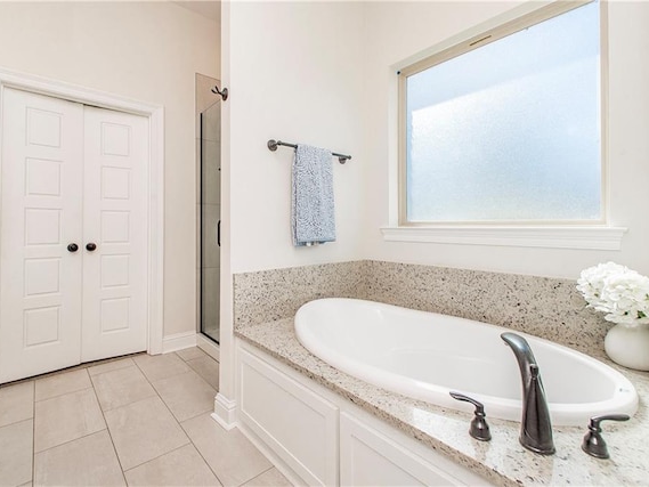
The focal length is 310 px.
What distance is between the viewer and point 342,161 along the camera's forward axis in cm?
211

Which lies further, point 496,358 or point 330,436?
point 496,358

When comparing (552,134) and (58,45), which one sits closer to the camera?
(552,134)

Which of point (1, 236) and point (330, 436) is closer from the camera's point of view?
point (330, 436)

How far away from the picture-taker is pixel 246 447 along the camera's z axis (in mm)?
1431

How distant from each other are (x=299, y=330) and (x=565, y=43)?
182 centimetres

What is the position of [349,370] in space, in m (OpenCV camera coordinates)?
(0.09, 0.43, 1.07)

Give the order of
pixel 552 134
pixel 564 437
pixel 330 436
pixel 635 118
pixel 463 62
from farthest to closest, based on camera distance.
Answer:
pixel 463 62
pixel 552 134
pixel 635 118
pixel 330 436
pixel 564 437

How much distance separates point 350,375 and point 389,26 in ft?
7.11

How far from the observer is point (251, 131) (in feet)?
5.37

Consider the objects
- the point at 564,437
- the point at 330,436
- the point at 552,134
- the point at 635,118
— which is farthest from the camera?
the point at 552,134

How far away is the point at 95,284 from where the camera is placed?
234cm

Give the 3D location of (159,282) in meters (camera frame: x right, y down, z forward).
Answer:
(-1.34, 0.32, 2.53)

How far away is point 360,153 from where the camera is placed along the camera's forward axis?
224 centimetres

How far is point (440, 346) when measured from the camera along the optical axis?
158cm

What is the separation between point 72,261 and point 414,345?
239 centimetres

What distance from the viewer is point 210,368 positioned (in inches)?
89.3

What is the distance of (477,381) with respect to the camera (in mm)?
1440

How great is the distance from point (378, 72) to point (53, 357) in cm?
300

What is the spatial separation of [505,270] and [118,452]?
2.01 m

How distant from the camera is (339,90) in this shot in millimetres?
2091

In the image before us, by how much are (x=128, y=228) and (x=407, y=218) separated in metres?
2.14

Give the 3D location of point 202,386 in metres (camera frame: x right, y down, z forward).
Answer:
(-0.79, 0.92, 2.00)
